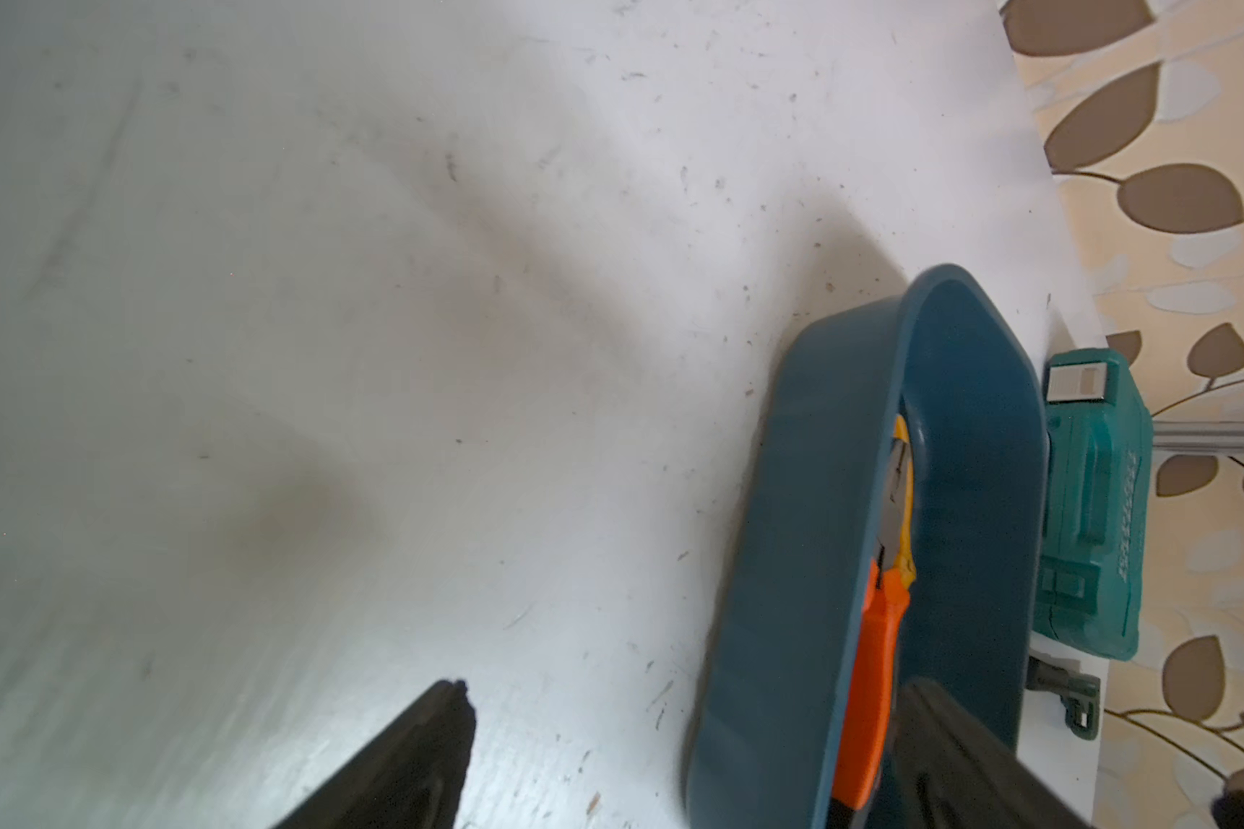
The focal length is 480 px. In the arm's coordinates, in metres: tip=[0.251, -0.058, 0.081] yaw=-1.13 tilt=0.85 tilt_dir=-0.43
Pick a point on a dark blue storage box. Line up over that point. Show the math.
Dark blue storage box: pixel (762, 747)
Going straight down, the gripper lands at: (538, 613)
Error right in the image: about 0.057 m
Error up in the image: about -0.041 m
Image right, in the arm's axes = (cos(yaw), sin(yaw)) = (cos(-1.13), sin(-1.13)) = (0.427, -0.904)
Image up, in the arm's axes = (-sin(yaw), cos(yaw)) = (0.904, 0.427)
Move = error right * image right + error up * image up = 0.057 * (0.427, -0.904) + (-0.041) * (0.904, 0.427) = (-0.013, -0.069) m
Target = tip + move = (0.251, -0.058) + (-0.013, -0.069) = (0.238, -0.127) m
Length of the move = sqrt((-0.013)^2 + (-0.069)^2) = 0.070 m
Lined up already (within 0.02 m)? 0.070 >= 0.02, so no
